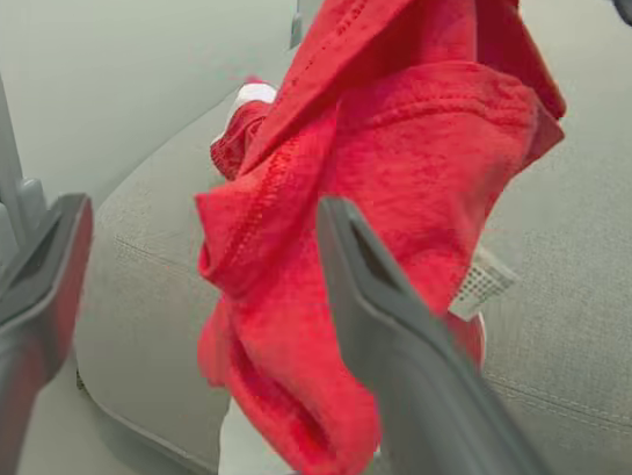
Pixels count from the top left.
### Is the surface at <389, 50> out past 13 cm from the camera? Format: JSON
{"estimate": true}

### distance camera the surface at <412, 393>
(Unit: centimeters) Format: JSON
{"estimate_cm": 8.3}

### Work out whether the surface at <610, 185> or the surface at <484, 180> is the more distant one. Format: JSON
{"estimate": "surface at <610, 185>"}

### Which of the surface at <267, 30> and the surface at <440, 270> is at the greater distance from the camera? Format: JSON
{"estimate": "surface at <267, 30>"}

